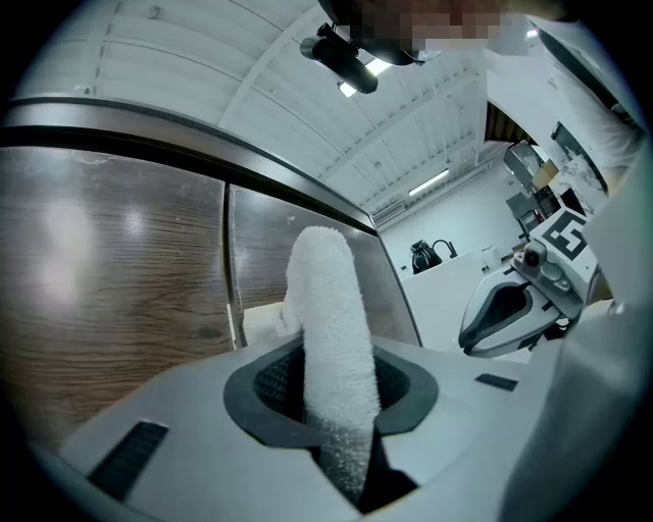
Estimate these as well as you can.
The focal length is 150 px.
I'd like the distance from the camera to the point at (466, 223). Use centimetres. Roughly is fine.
It's roughly 362 cm from the lens.
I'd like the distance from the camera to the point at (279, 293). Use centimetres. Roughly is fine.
It's roughly 14 cm from the lens.
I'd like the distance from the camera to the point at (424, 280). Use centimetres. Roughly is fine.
It's roughly 111 cm from the lens.
